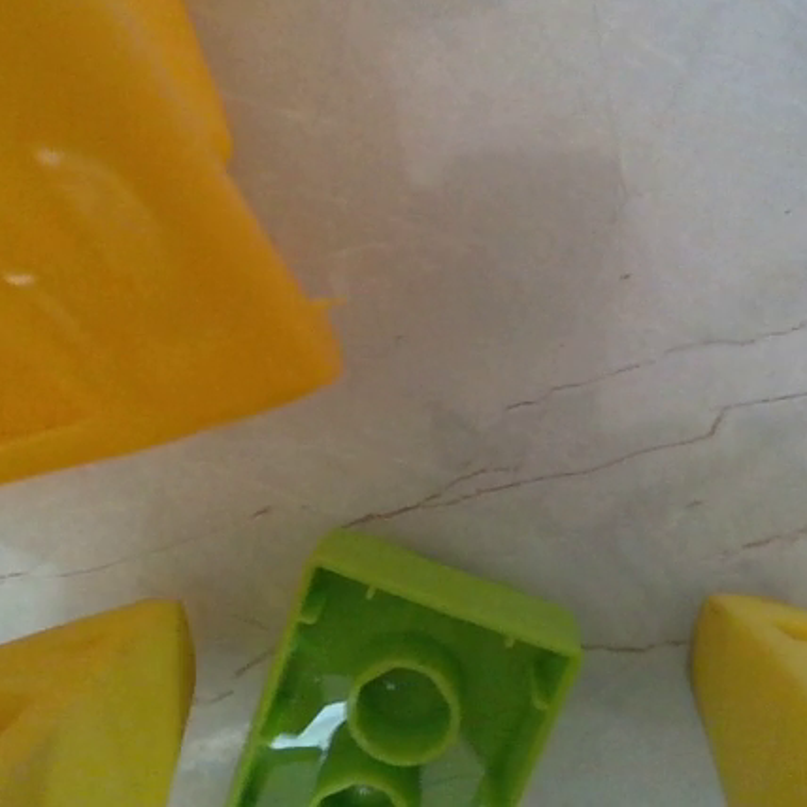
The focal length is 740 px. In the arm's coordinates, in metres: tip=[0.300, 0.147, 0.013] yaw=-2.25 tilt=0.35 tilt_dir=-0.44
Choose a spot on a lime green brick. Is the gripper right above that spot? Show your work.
Lime green brick: pixel (410, 685)
Where the gripper would land: (440, 636)
Gap right in the picture ≈ -0.002 m
Gap up in the picture ≈ -0.003 m
Picture right, in the arm's axes = (cos(yaw), sin(yaw)) = (cos(-2.25), sin(-2.25)) = (-0.628, -0.778)
Picture up, in the arm's axes = (-sin(yaw), cos(yaw)) = (0.778, -0.628)
Move = gap right × picture right + gap up × picture up = -0.002 × (-0.628, -0.778) + (-0.003) × (0.778, -0.628) = (-0.001, 0.003) m
Target = tip + move = (0.300, 0.147) + (-0.001, 0.003) = (0.299, 0.150) m
Distance to move = √((-0.001)² + 0.003²) = 0.003 m
Lined up (within 0.02 m)? 0.003 < 0.02, so yes
